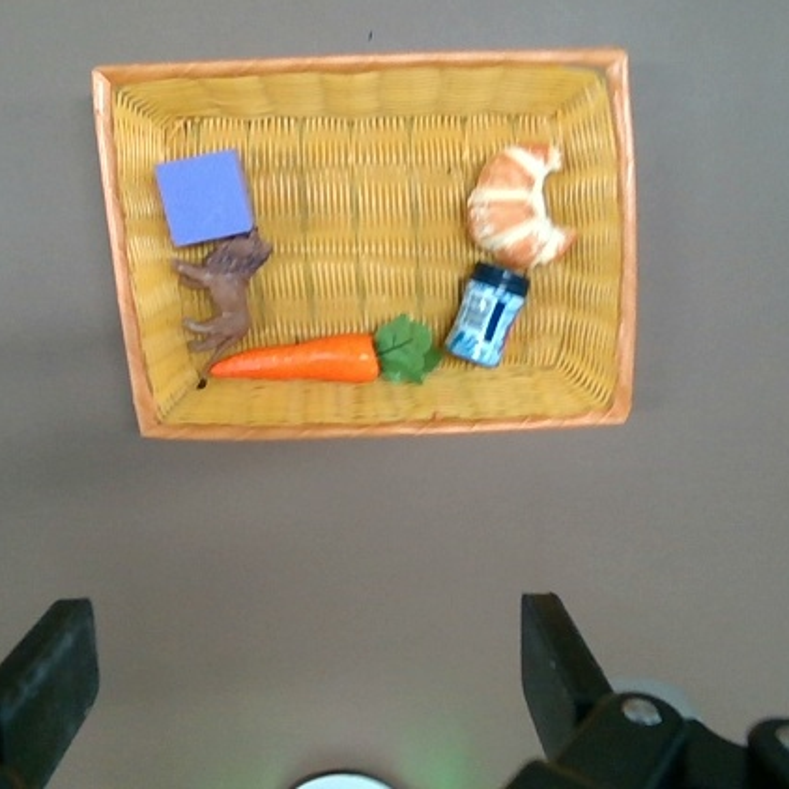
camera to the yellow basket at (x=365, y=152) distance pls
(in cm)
59 centimeters
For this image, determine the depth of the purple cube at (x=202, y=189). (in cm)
53 centimeters
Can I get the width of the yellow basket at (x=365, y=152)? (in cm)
39 centimeters
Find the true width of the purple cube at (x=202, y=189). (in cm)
6 centimeters
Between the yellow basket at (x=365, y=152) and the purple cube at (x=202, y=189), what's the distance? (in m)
0.14 meters
